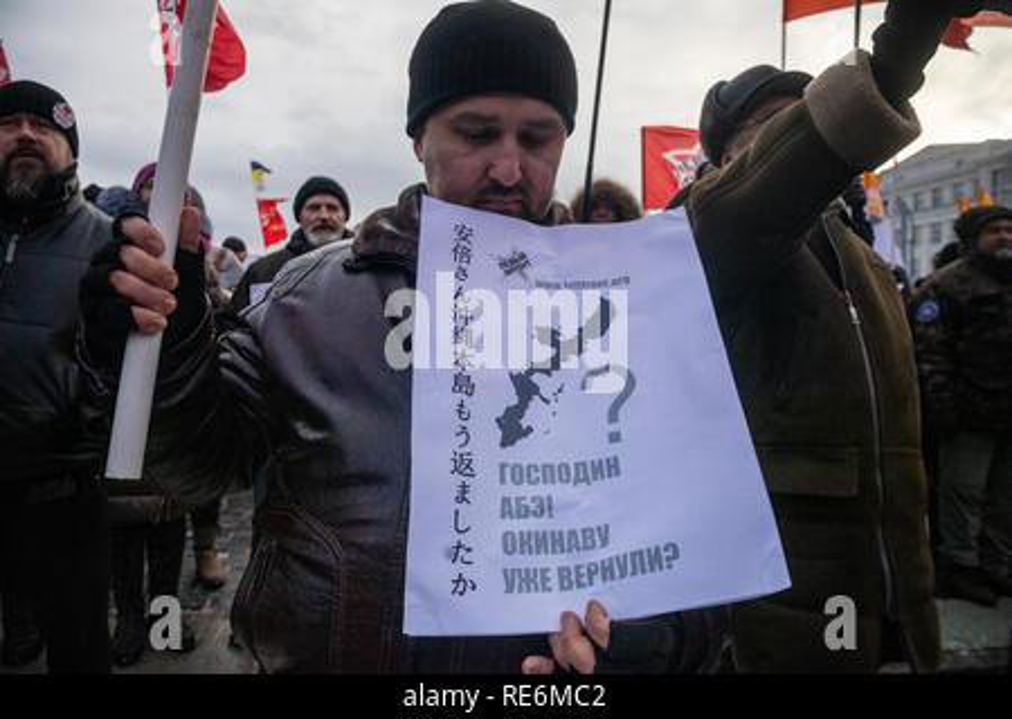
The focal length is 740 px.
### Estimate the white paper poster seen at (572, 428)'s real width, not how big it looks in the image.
About 250 mm.

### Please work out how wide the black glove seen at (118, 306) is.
About 99 mm.

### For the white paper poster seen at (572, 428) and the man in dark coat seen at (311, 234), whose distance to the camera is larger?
The man in dark coat.

